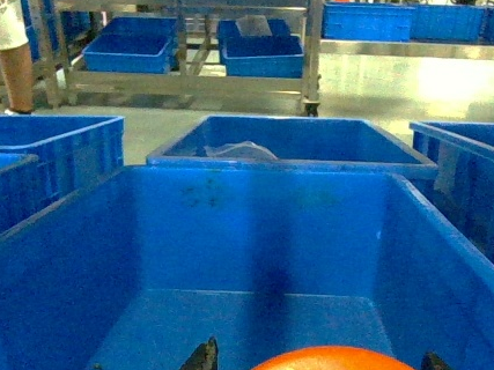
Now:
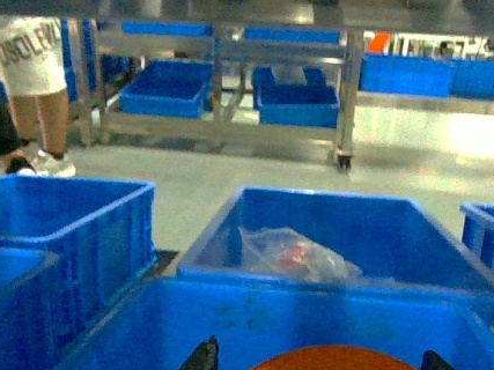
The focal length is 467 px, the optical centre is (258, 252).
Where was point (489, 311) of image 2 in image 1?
[417, 177]
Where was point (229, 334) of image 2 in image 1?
[195, 213]
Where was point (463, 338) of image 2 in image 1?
[393, 195]
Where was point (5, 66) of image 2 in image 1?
out of view
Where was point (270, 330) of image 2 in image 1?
[230, 205]
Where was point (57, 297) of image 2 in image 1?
[39, 198]
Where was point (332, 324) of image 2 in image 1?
[284, 196]
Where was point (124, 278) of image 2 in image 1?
hidden
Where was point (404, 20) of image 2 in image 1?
out of view
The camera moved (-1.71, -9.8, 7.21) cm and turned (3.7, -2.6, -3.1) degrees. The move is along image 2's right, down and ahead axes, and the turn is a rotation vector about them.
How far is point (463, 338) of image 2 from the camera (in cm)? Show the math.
Match in image 1: (393, 195)
Lens distortion: small
Corrected for the turn = (393, 195) rotated by (-3.7, 2.6, 3.1) degrees = (418, 233)
Disparity in y = 233 - 338 = -105 px
Pixels from centre = 233 - 252 = -19 px
Depth = (focal length * move down - pixels from centre * move ahead) / disparity = (467 * (-9.8) - (-19) * 7.21) / (-105) = (-4576.6 - (-136.99)) / (-105) = -4439.61 / (-105) = 42.3 cm
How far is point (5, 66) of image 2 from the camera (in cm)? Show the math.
Match in image 1: out of view, so can't triangulate
Estimated depth ~ 166.7 cm
